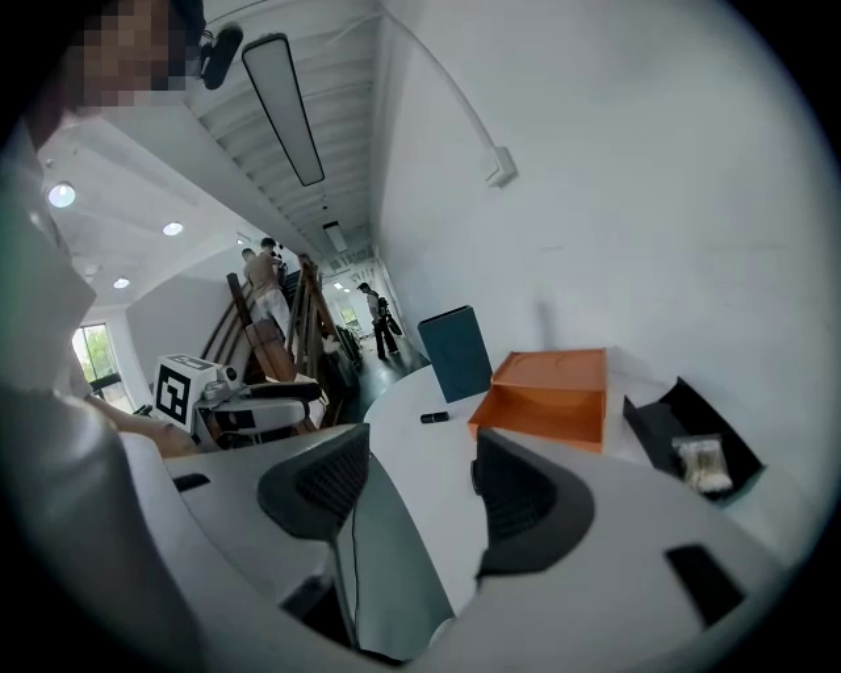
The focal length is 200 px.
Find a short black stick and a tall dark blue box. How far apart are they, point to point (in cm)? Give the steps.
Short black stick: pixel (432, 419), depth ~ 48.8 cm
Tall dark blue box: pixel (456, 354), depth ~ 51.5 cm
Difference across the image ~ 17.9 cm
Depth difference = 51.5 - 48.8 = 2.7 cm
Distance = sqrt(difference across the image**2 + depth difference**2) = sqrt(17.9**2 + 2.7**2) = 18.1 cm
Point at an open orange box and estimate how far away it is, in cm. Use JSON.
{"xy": [552, 396], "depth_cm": 36.0}
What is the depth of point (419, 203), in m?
1.035
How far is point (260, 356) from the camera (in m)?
1.115
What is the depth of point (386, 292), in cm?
357.0
